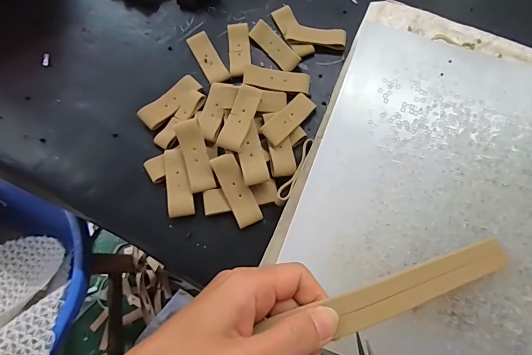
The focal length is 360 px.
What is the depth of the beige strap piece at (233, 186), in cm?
30.2
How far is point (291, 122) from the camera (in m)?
0.32
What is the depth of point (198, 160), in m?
0.31
